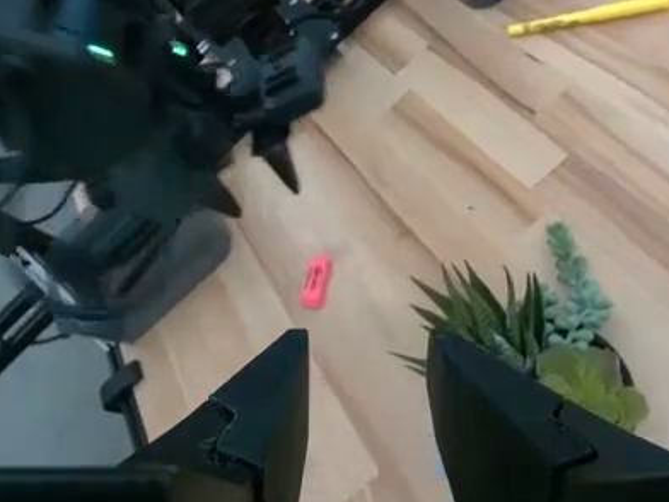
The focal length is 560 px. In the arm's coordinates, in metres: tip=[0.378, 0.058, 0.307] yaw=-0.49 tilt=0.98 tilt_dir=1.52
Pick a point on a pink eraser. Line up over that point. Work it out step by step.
Pink eraser: pixel (313, 297)
Spot straight below the gripper: (607, 490)
Error right in the picture ≈ -0.213 m
Error up in the picture ≈ 0.176 m
Picture right, in the arm's axes = (cos(yaw), sin(yaw)) = (cos(-0.49), sin(-0.49)) = (0.882, -0.471)
Picture up, in the arm's axes = (-sin(yaw), cos(yaw)) = (0.471, 0.882)
Move = error right · picture right + error up · picture up = -0.213 · (0.882, -0.471) + 0.176 · (0.471, 0.882) = (-0.105, 0.256) m
New position = tip + move = (0.378, 0.058) + (-0.105, 0.256) = (0.273, 0.314) m
Distance to move = √((-0.105)² + 0.256²) = 0.277 m
Lined up already (within 0.02 m)? 0.277 ≥ 0.02, so no
